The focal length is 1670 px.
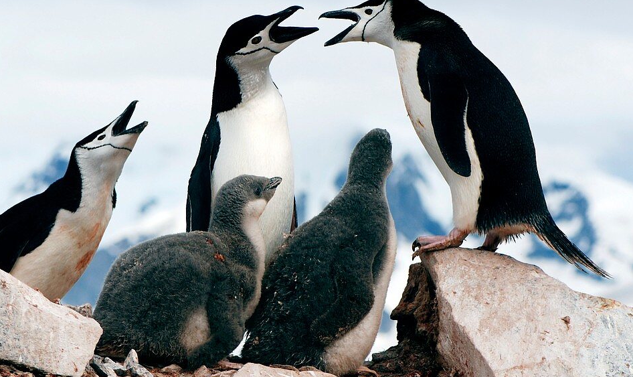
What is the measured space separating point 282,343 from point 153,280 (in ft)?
3.26

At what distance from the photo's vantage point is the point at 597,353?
30.6ft

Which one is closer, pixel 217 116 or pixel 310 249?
pixel 310 249

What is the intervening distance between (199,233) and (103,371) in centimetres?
130

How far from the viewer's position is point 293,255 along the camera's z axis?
937 cm

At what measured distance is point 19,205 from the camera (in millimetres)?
12652

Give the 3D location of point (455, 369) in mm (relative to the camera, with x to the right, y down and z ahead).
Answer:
(830, 1080, 9998)

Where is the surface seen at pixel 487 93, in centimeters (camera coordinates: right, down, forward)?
(110, -61, 1071)

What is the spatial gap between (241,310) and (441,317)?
1.68m

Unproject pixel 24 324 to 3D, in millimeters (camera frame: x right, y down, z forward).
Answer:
(-1319, 613, 7530)

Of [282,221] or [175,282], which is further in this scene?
[282,221]

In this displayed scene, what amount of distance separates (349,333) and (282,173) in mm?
2099

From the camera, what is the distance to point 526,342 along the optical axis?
9.44m

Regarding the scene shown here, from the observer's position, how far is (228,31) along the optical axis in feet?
37.4

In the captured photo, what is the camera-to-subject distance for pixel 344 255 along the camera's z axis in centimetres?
923

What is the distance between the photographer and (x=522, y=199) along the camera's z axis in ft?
35.0

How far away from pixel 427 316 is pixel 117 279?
2765 millimetres

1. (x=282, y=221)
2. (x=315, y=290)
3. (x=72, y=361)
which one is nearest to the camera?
(x=72, y=361)

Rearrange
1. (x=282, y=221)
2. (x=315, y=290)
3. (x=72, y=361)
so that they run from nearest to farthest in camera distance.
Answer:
(x=72, y=361) < (x=315, y=290) < (x=282, y=221)

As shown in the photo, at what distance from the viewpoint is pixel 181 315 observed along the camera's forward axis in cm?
855

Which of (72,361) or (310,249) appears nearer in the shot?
(72,361)

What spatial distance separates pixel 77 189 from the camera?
12351mm

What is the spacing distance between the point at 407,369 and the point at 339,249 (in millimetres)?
1640
